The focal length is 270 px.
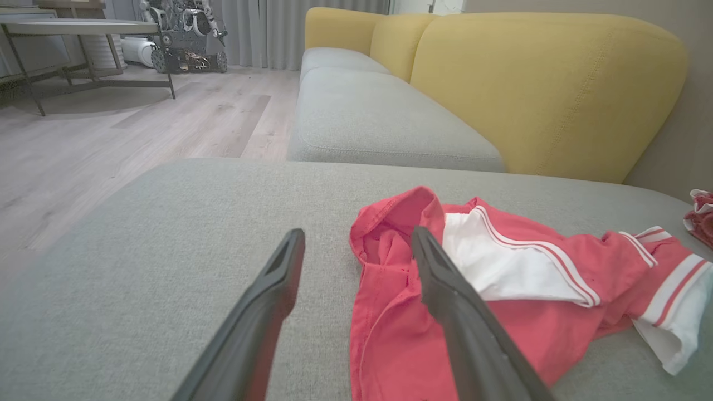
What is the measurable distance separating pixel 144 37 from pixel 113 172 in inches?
97.64

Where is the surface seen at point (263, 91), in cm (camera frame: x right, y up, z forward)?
(-81.5, 105.7, 234.8)

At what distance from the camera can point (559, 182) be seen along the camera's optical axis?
49.8 centimetres

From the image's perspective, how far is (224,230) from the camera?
0.292 metres

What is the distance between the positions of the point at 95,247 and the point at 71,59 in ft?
9.139

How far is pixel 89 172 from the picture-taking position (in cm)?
102.4

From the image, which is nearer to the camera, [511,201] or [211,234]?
[211,234]

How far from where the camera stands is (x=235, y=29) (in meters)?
3.069

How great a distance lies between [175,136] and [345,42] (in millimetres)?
1886

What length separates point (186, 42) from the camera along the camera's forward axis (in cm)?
263.8

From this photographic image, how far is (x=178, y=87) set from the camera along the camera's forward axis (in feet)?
7.089

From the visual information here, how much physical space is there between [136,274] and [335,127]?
1.738ft

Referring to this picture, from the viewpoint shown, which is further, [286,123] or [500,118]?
[286,123]

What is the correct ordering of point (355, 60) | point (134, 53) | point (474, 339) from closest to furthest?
point (474, 339) → point (355, 60) → point (134, 53)

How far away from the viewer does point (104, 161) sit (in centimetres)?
109.6

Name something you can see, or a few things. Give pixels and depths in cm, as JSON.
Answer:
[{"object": "garment", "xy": [557, 323], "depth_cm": 20.2}, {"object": "table", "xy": [84, 28], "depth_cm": 135.0}]

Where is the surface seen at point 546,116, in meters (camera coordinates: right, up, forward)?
(0.458, 0.232, 0.647)

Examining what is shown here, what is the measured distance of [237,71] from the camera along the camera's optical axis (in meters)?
3.010
